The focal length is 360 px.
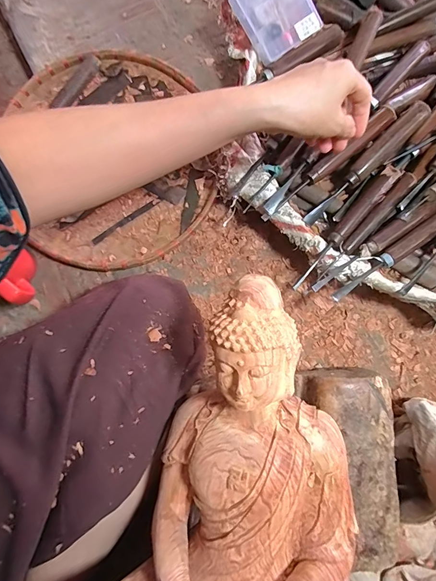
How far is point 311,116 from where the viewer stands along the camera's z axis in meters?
0.272

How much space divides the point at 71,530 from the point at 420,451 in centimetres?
32.4

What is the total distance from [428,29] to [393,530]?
561mm

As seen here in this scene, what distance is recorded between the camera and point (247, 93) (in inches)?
10.07

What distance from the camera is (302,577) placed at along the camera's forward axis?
247 millimetres

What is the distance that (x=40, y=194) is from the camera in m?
0.251

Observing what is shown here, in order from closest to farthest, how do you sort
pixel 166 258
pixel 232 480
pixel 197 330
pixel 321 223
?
1. pixel 232 480
2. pixel 197 330
3. pixel 321 223
4. pixel 166 258

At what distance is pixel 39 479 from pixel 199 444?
139 mm

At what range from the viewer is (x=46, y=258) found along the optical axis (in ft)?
1.551

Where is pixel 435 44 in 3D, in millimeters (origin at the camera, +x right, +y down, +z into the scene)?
(276, -313, 420)

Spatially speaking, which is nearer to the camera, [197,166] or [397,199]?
[397,199]

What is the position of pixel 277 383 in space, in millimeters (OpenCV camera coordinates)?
(41, 64, 248)

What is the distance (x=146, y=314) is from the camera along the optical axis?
339 mm

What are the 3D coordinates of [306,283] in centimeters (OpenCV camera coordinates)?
(11.3, -0.9, 44.7)

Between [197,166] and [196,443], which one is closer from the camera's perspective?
[196,443]

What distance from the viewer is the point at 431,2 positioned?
40.1cm

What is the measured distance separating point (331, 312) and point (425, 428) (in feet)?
0.507

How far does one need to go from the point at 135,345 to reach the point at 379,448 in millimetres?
239

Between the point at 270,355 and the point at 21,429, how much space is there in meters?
0.221

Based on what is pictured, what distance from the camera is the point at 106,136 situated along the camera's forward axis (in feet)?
0.800

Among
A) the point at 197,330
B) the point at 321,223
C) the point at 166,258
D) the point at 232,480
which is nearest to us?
the point at 232,480

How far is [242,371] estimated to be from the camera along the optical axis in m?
0.237

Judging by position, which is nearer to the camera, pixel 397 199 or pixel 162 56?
pixel 397 199
